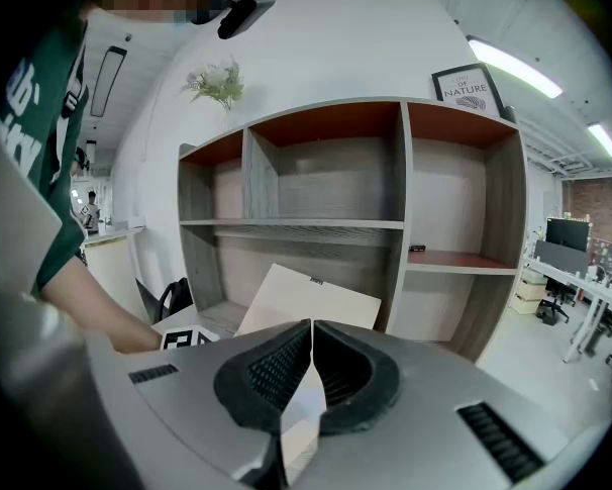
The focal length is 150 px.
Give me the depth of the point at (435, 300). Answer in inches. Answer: 12.5
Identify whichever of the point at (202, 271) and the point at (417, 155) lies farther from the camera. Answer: point at (202, 271)
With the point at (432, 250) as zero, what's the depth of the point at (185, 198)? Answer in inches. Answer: 4.9
